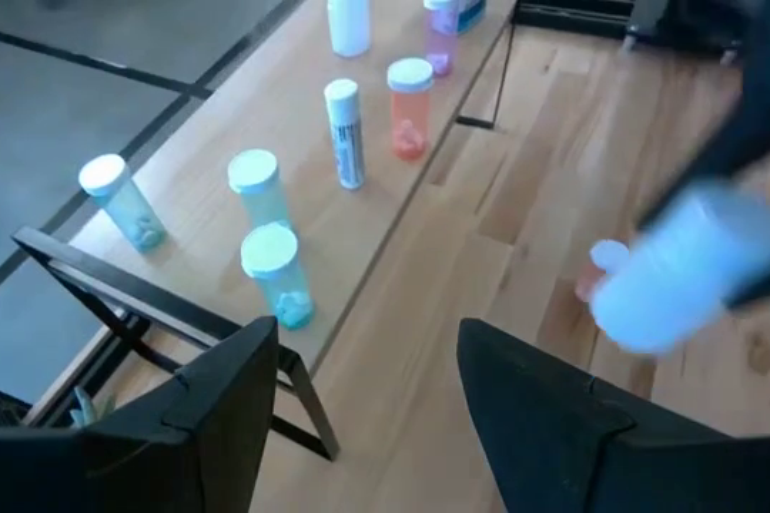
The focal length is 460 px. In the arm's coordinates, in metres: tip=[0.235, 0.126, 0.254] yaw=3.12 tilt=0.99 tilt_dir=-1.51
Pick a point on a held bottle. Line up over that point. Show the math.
Held bottle: pixel (682, 271)
Spot straight below the gripper: below the image
Gap right in the image ≈ 0.084 m
Gap up in the image ≈ 0.022 m
Image right, in the arm's axes = (cos(yaw), sin(yaw)) = (cos(3.12), sin(3.12)) = (-1.000, 0.022)
Image up, in the arm's axes = (-sin(yaw), cos(yaw)) = (-0.022, -1.000)
Move = gap right × image right + gap up × image up = 0.084 × (-1.000, 0.022) + 0.022 × (-0.022, -1.000) = (-0.084, -0.020) m
Goal = tip + move = (0.235, 0.126) + (-0.084, -0.020) = (0.151, 0.106) m
Length of the move = √((-0.084)² + (-0.020)²) = 0.086 m
Lined up before the move (within 0.02 m)? 0.086 ≥ 0.02, so no
